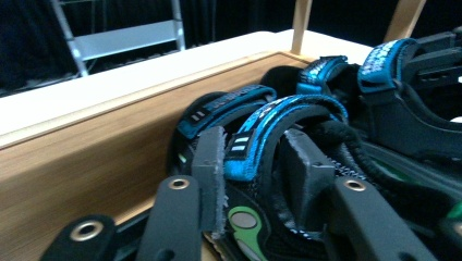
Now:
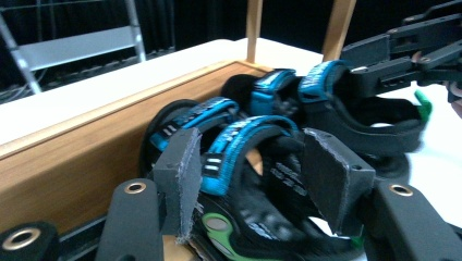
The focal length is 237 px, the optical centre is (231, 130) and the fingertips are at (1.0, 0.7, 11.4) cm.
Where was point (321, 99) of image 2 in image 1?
[388, 87]
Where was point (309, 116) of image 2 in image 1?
[369, 110]
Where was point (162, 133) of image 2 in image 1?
[190, 119]
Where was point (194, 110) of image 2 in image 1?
[227, 96]
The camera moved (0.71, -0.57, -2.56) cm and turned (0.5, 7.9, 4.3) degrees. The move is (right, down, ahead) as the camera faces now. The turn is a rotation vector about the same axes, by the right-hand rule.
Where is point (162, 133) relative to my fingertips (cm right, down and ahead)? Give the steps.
In image 1: (190, 119)
Lens distortion: small
Corrected for the turn = (190, 119) rotated by (-0.5, -7.9, -4.3) degrees = (155, 125)
Parallax in y = 125 - 133 = -8 px, too small to triangulate
Estimated depth: about 17.1 cm
Right of the camera = (x - centre x) * depth / focal length = (162 - 231) * 17.1 / 237 = -5.0 cm
Down from the camera = (y - centre y) * depth / focal length = (133 - 130) * 17.1 / 237 = 0.2 cm
From the fingertips = (right, down, depth) - fingertips = (-5.0, 0.2, 17.1) - (1.0, 0.7, 11.4) = (-6.0, -0.5, 5.7) cm
Between the fingers? no
